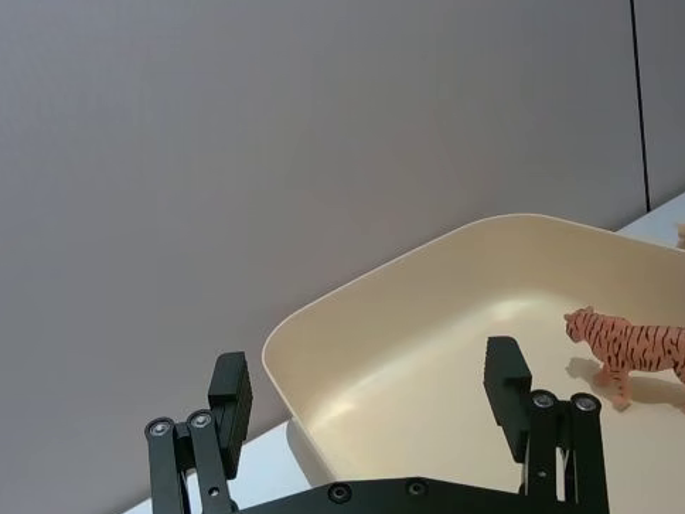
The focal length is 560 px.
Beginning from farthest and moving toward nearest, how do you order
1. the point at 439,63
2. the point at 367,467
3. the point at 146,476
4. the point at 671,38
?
the point at 671,38, the point at 439,63, the point at 146,476, the point at 367,467

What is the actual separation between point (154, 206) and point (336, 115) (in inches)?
5.37

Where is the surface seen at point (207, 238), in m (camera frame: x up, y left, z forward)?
(0.012, 0.089, 0.366)

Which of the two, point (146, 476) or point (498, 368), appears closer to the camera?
point (498, 368)

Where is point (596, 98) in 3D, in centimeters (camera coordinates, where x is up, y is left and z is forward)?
(14.1, -22.6, 49.1)

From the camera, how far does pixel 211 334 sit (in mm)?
383

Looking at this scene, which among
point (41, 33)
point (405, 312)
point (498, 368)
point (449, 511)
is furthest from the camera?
point (405, 312)

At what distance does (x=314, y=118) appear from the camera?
37.9cm

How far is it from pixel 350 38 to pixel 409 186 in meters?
0.117

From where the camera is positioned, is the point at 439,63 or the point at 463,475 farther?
the point at 439,63

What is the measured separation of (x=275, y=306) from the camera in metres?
0.400

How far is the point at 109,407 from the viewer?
0.362m

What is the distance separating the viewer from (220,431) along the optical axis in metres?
0.157

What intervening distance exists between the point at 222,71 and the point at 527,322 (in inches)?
11.66

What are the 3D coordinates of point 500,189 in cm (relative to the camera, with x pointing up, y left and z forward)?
(5.7, -13.3, 46.8)

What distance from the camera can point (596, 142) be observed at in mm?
505

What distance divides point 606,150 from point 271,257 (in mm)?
334

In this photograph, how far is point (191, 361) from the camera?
38.1 centimetres

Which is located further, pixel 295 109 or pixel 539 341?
pixel 539 341

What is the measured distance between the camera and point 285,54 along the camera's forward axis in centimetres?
35.9

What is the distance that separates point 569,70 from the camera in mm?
470

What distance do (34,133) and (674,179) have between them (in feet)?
1.884

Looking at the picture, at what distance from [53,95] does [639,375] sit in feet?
1.305
